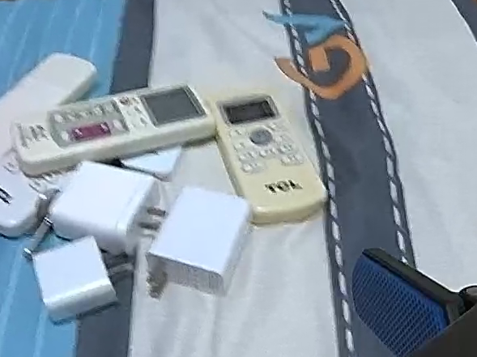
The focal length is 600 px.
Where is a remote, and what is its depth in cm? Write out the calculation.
Position in the image: (137, 121)
Opposite edges: (14, 147), (207, 108)
Size in pixels = √((207 - 14)² + (147 - 108)²) = 197 px
Real size ≈ 14.1 cm
Distance from the camera = focal length × real size / size in pixels = 600 × 14.1 / 197 = 42.9 cm
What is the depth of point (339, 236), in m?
0.363
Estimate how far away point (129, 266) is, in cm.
36.1
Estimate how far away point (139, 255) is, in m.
0.369
